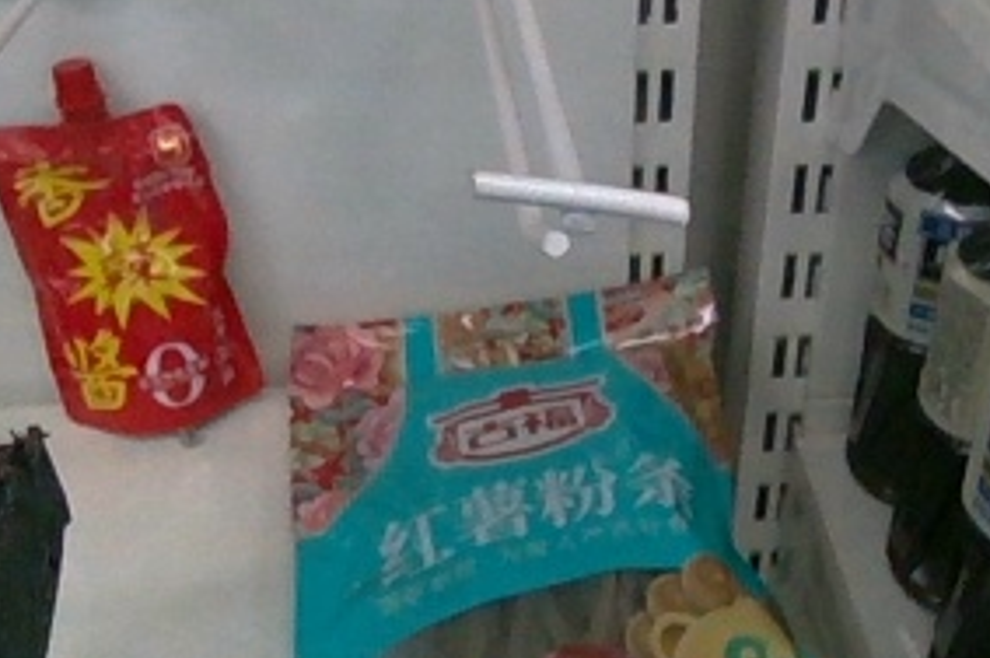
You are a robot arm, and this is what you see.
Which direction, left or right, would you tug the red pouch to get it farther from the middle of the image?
left
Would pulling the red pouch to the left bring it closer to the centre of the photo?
no
